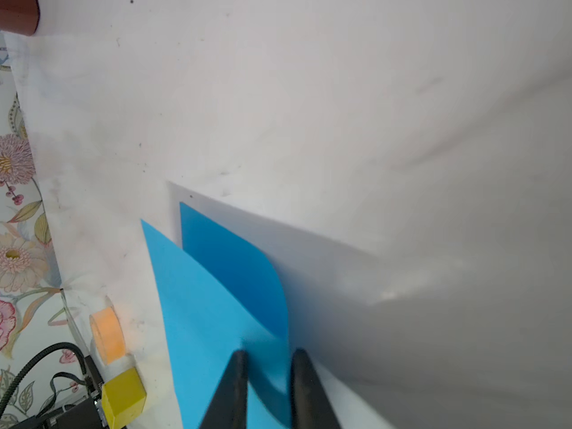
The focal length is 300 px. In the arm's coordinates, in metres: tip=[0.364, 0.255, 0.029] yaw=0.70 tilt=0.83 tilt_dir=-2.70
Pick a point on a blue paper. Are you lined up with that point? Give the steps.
Blue paper: pixel (209, 324)
Spot straight below the gripper: (262, 366)
Offset right in the picture ≈ -0.034 m
Offset up in the picture ≈ -0.005 m (measured parallel to the ground, though from here the point appears above the landing spot)
Picture right, in the arm's axes = (cos(yaw), sin(yaw)) = (cos(0.70), sin(0.70)) = (0.765, 0.644)
Picture up, in the arm's axes = (-sin(yaw), cos(yaw)) = (-0.644, 0.765)
Move = offset right · picture right + offset up · picture up = -0.034 · (0.765, 0.644) + (-0.005) · (-0.644, 0.765) = (-0.023, -0.026) m
Goal = tip + move = (0.364, 0.255) + (-0.023, -0.026) = (0.341, 0.229) m
Length of the move = √((-0.023)² + (-0.026)²) = 0.035 m
Lined up (within 0.02 m)? 0.035 ≥ 0.02, so no
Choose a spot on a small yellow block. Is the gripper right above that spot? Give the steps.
Small yellow block: pixel (122, 398)
Spot straight below the gripper: (262, 366)
Offset right in the picture ≈ -0.189 m
Offset up in the picture ≈ -0.166 m
Picture right, in the arm's axes = (cos(yaw), sin(yaw)) = (cos(0.70), sin(0.70)) = (0.765, 0.644)
Picture up, in the arm's axes = (-sin(yaw), cos(yaw)) = (-0.644, 0.765)
Move = offset right · picture right + offset up · picture up = -0.189 · (0.765, 0.644) + (-0.166) · (-0.644, 0.765) = (-0.038, -0.249) m
Goal = tip + move = (0.364, 0.255) + (-0.038, -0.249) = (0.326, 0.006) m
Length of the move = √((-0.038)² + (-0.249)²) = 0.252 m
Lined up (within 0.02 m)? 0.252 ≥ 0.02, so no
